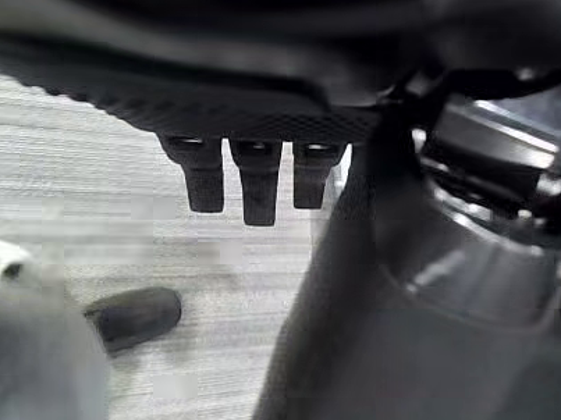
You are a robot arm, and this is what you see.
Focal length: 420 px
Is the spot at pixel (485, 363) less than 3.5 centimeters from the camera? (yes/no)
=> No.
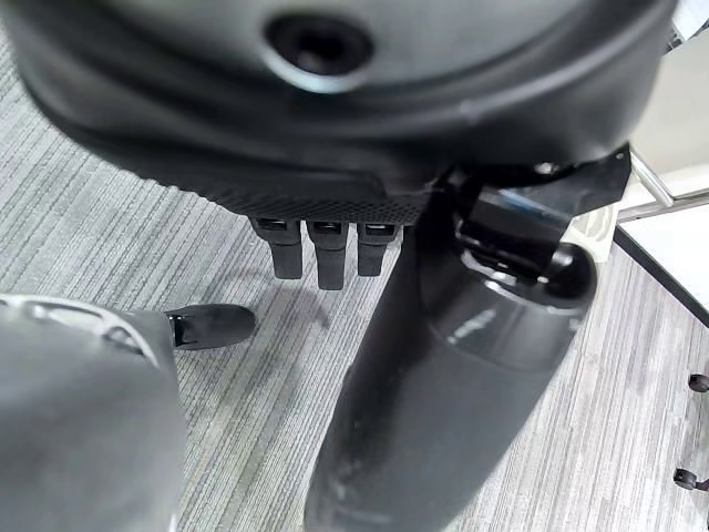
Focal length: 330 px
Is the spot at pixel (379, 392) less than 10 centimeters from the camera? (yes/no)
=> Yes.
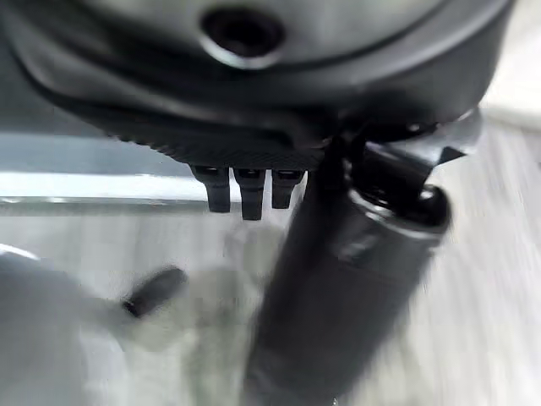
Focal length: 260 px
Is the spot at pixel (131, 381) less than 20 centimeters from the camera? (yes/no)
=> No.
